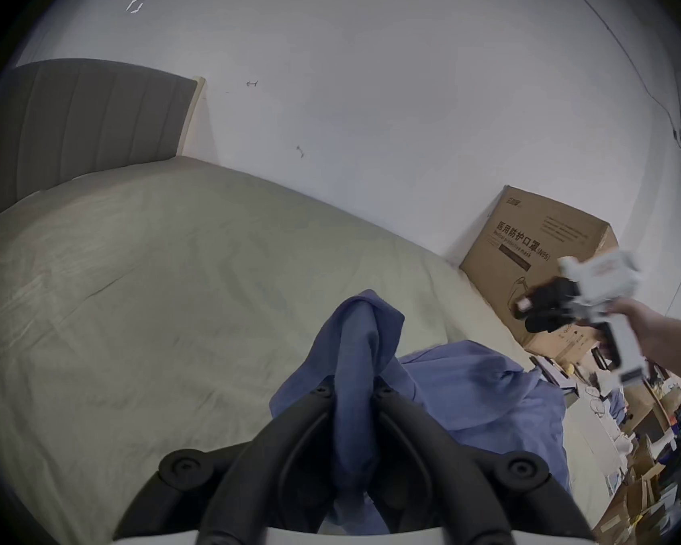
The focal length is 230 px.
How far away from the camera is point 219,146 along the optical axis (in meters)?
0.832

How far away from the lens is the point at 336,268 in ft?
1.515

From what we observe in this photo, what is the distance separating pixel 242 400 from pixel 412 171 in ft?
3.195

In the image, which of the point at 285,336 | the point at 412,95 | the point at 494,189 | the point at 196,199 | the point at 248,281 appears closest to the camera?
the point at 285,336

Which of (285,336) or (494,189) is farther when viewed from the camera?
(494,189)

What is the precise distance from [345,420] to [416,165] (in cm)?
99.0

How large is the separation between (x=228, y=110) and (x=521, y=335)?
142.0 cm

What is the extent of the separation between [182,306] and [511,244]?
1.033 m

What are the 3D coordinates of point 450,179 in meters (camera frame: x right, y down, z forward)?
(0.482, -0.419, 0.880)

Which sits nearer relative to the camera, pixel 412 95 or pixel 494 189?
pixel 412 95

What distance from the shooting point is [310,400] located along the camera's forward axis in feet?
0.271

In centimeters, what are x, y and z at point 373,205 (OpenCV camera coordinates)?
(13.9, -29.1, 95.7)

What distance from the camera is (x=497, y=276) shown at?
2.547ft

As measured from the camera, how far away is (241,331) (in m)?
0.237

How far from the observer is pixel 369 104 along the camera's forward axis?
75.3 centimetres

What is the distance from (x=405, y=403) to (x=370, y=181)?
94.2cm

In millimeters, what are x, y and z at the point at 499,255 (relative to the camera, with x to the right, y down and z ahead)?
(667, -77, 809)

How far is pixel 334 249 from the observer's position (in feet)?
1.785

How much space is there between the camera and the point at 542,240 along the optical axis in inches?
23.40

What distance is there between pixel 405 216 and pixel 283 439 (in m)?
1.012

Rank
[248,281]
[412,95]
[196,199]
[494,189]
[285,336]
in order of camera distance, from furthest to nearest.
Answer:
1. [494,189]
2. [412,95]
3. [196,199]
4. [248,281]
5. [285,336]

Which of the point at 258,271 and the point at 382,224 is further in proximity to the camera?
the point at 382,224

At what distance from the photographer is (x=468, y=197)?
0.914m
